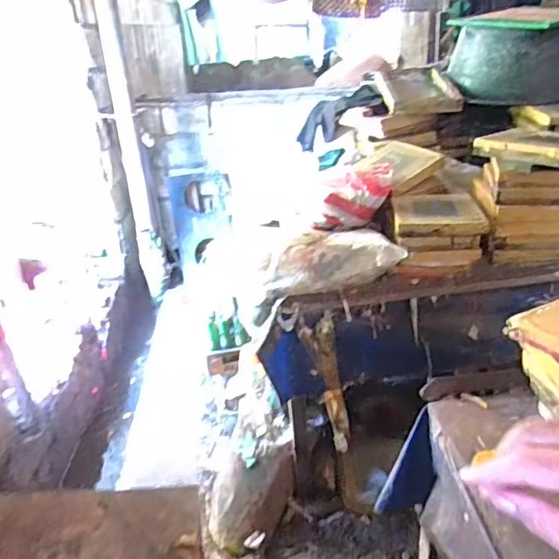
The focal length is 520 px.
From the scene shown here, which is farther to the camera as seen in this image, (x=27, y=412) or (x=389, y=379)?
(x=27, y=412)

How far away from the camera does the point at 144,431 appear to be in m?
2.357

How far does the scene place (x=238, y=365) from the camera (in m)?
2.166

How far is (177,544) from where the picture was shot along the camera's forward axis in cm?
99.6

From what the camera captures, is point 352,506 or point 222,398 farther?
point 222,398

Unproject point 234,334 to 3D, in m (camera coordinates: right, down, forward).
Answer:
(-0.191, 0.235, 2.204)

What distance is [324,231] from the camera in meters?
1.536

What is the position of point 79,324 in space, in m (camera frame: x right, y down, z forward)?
(-1.062, 0.241, 2.743)

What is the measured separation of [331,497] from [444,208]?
1.080 m

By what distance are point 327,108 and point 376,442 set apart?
1436mm

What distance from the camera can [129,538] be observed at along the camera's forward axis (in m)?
0.997

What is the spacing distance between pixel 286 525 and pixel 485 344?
2.951ft

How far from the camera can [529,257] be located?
151.8 centimetres

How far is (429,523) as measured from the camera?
3.351 ft

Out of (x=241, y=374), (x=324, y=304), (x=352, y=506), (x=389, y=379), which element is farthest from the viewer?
(x=241, y=374)

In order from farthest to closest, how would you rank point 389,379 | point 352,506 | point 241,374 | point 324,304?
point 241,374
point 352,506
point 389,379
point 324,304

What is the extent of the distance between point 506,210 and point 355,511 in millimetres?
1144

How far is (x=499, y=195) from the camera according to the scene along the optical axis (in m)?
1.487

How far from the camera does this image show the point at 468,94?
199.9 centimetres

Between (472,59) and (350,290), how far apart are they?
1122 mm

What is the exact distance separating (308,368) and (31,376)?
4.625 feet

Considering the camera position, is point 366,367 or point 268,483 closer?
point 366,367

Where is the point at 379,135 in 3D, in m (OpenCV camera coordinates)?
(0.380, -0.545, 1.959)
